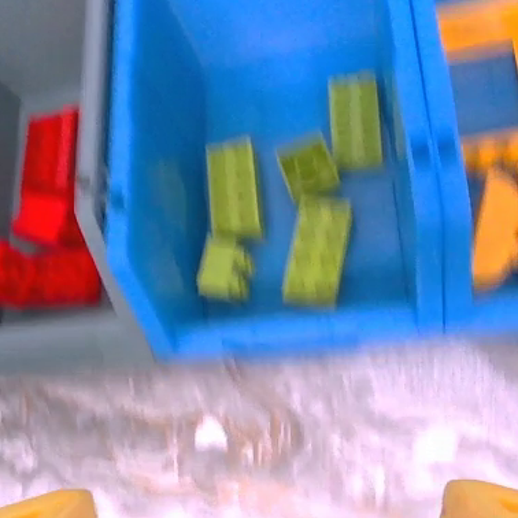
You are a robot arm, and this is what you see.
Q: Looking at this image, is the green lego at [352, 95] to the left of the gripper? Write 1 for yes and 0 for no.
A: 0
Q: moving the gripper 60 centimetres forward: do the fingertips end up short of the green lego at [352, 95]? Write 1 for yes and 0 for no.
A: 0
Q: which way vertically in the image should the gripper go to back away from the green lego at [352, 95], down or up?
A: down
